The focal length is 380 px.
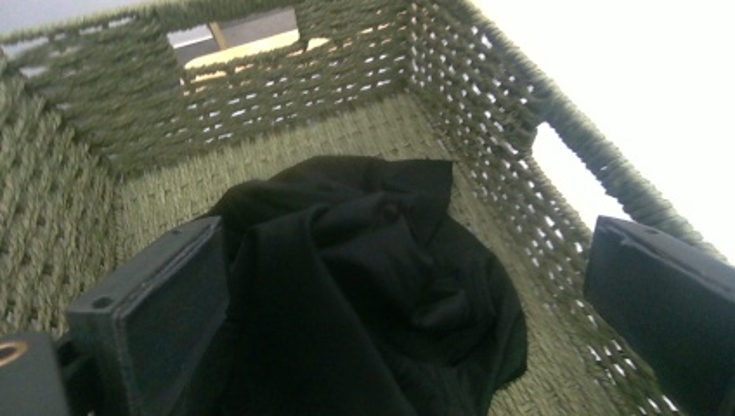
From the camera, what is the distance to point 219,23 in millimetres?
238

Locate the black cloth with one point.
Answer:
[364, 286]

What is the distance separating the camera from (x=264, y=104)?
29.2 centimetres

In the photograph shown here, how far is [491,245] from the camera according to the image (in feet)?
0.82

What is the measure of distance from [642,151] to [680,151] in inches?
1.16

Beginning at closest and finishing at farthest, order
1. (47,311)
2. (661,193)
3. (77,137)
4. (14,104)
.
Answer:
(661,193), (47,311), (14,104), (77,137)

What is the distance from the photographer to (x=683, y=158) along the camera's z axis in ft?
0.96

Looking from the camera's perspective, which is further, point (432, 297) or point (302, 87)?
point (302, 87)

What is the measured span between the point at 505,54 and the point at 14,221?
0.25 meters

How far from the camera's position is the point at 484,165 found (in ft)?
0.83

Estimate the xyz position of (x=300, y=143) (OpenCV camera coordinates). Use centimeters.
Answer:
(-5.4, -5.3, 30.3)

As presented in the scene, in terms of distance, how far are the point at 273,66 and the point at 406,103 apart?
0.12m

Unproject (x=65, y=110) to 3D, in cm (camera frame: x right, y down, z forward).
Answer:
(-19.0, -6.2, 23.4)

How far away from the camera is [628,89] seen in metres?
0.34

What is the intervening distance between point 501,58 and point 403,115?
128mm

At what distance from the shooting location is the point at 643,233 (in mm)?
74

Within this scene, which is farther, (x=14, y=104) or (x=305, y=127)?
(x=305, y=127)

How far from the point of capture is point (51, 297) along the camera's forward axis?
0.18 metres
